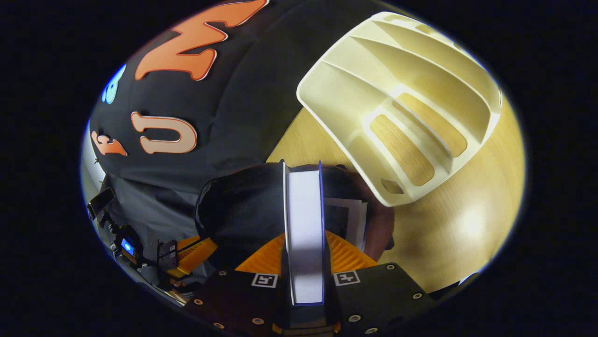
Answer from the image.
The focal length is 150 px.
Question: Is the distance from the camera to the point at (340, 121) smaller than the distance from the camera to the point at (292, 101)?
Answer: yep

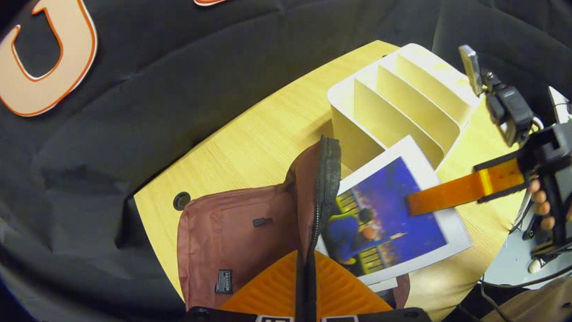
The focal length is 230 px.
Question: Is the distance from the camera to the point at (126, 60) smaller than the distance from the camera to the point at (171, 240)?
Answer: yep

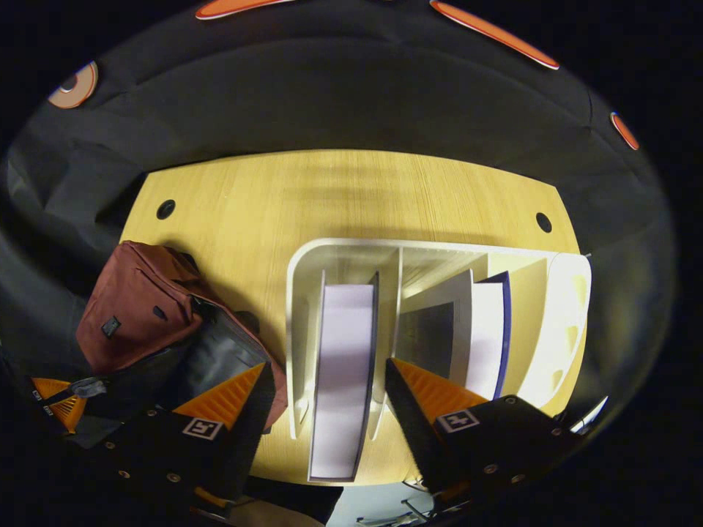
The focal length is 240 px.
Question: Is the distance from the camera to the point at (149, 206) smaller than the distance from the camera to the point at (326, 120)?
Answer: nope

